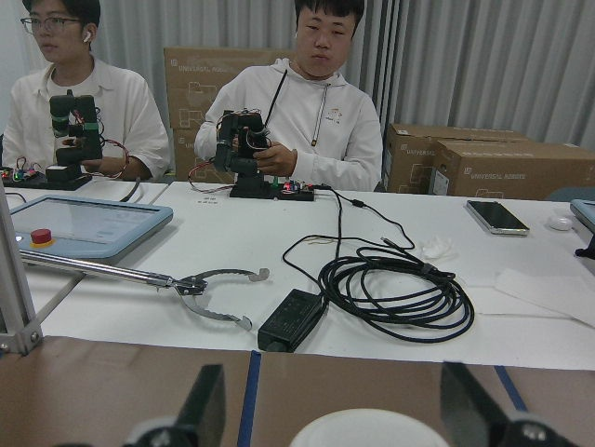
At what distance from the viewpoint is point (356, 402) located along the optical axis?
37.3 cm

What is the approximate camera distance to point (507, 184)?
244.5 centimetres

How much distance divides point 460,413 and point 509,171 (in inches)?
100.83

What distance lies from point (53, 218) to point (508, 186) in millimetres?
2337

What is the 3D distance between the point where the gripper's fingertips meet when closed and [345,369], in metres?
0.26

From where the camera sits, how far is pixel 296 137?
129.2 cm

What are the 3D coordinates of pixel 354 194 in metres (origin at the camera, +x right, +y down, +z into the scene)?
(0.126, -0.065, 1.044)

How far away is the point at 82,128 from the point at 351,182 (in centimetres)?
73.6

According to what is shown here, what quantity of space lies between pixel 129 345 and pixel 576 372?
43.6 centimetres

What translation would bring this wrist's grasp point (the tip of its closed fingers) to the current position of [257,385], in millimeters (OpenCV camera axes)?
(-51, 87, 226)

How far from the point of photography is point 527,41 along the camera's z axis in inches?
113.36

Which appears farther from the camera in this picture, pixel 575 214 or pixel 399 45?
pixel 399 45

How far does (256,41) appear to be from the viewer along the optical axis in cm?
290.8

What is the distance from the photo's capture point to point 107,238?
28.03 inches

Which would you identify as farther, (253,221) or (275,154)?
(275,154)

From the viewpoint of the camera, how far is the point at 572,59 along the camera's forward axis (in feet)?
9.62

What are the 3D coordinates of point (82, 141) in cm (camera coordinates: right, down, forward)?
(-51.3, -18.6, 100.0)

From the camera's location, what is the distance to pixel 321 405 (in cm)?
36.8

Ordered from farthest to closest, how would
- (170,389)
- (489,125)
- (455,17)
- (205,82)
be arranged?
(489,125), (455,17), (205,82), (170,389)

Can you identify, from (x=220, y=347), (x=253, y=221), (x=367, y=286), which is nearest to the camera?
(x=220, y=347)

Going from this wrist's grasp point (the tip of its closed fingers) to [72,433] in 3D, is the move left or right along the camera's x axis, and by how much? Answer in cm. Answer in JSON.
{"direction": "left", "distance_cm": 18.9}

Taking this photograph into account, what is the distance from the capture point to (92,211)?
2.665 ft

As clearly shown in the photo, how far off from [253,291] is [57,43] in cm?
106.8

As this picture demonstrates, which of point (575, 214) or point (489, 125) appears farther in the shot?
point (489, 125)

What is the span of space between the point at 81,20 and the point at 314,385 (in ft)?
4.26

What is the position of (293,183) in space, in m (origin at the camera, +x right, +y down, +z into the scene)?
(-0.022, -0.088, 1.026)

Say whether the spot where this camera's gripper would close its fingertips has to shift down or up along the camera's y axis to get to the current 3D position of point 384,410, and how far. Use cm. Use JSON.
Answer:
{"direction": "down", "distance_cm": 10.1}
